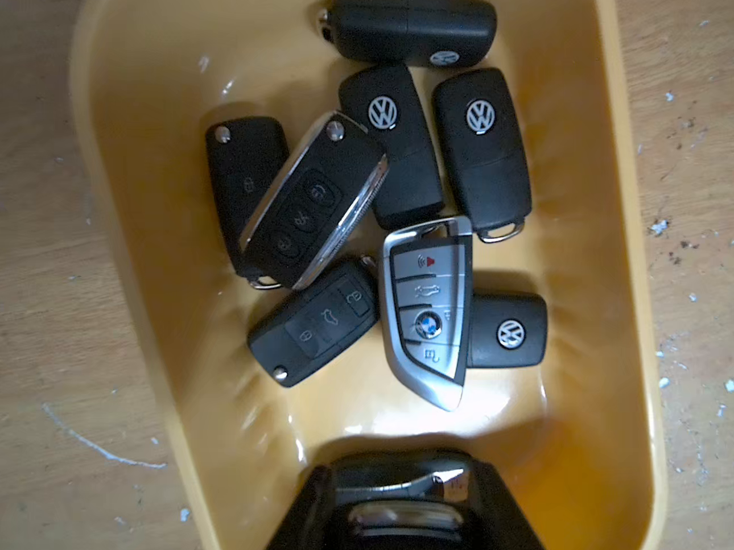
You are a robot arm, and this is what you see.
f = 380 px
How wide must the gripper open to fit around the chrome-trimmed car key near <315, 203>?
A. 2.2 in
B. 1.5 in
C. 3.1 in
B.
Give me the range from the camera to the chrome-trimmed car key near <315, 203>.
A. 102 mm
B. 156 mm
B.
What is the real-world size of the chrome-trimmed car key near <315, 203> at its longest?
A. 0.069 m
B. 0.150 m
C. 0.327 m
A.
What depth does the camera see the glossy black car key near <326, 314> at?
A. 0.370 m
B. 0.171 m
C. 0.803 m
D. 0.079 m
B.
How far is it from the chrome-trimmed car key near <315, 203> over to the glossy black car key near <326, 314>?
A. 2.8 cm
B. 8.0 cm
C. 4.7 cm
C.
